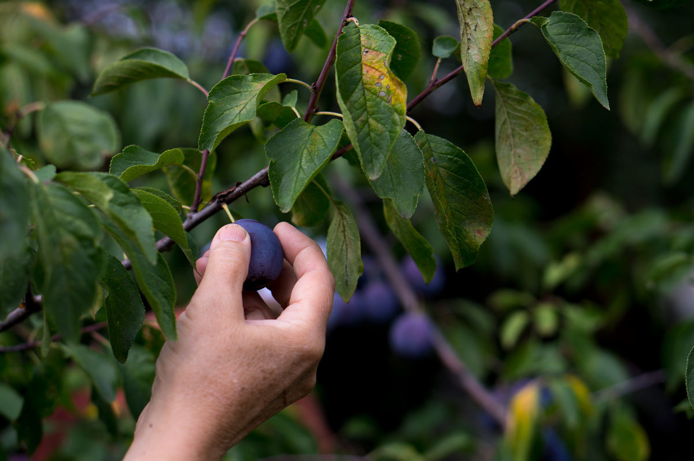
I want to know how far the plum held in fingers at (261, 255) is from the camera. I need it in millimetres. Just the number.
490
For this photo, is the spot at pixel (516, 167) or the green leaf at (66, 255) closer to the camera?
green leaf at (66, 255)
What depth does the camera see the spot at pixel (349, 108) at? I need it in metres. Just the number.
0.425
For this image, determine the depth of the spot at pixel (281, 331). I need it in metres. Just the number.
0.450
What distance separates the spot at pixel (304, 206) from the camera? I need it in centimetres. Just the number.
55.7
